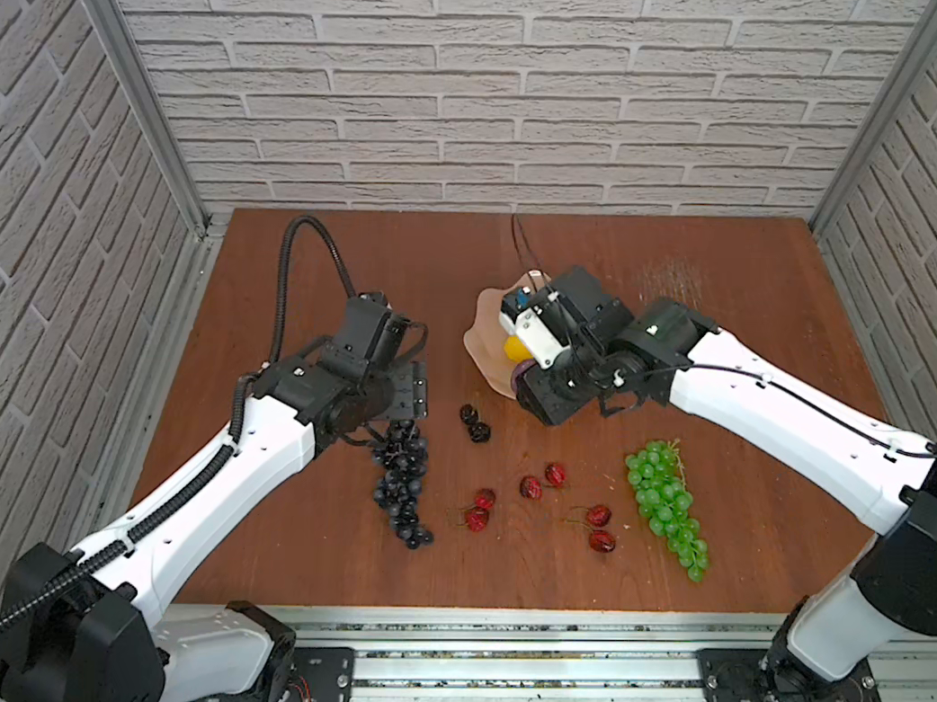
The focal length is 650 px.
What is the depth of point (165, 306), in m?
1.157
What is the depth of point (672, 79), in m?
1.062
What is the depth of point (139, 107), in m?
1.046
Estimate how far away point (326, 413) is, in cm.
56.1
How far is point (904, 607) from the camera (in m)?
0.479
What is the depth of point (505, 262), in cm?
118.8
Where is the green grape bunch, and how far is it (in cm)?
(657, 472), 88.4 cm
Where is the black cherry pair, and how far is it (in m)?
(479, 431), 0.944 m
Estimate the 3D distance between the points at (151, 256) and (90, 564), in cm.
80.0
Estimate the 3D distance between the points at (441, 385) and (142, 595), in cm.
64.7
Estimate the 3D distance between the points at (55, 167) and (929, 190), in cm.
124.1
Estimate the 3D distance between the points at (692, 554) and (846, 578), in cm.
31.9
